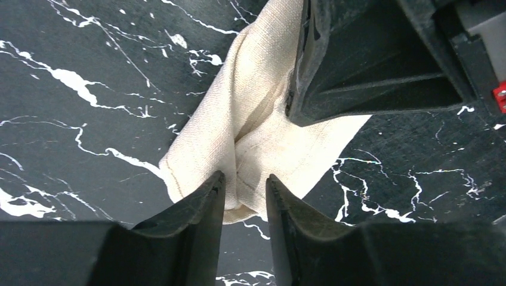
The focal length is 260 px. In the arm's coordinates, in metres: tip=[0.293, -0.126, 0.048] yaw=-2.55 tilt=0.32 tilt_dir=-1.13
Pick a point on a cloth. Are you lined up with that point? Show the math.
Cloth: pixel (239, 139)
Going straight down, the gripper lands at: (243, 162)
Error right in the picture ≈ -0.002 m
Error up in the picture ≈ 0.015 m
Picture right, in the arm's axes = (cos(yaw), sin(yaw)) = (cos(-2.55), sin(-2.55)) = (-0.830, -0.558)
Picture up, in the arm's axes = (-sin(yaw), cos(yaw)) = (0.558, -0.830)
Move = error right · picture right + error up · picture up = -0.002 · (-0.830, -0.558) + 0.015 · (0.558, -0.830) = (0.010, -0.011) m
Goal = tip + move = (0.293, -0.126) + (0.010, -0.011) = (0.303, -0.137) m
Length of the move = √(0.010² + (-0.011)²) = 0.015 m
Lined up (within 0.02 m)? 0.015 < 0.02, so yes
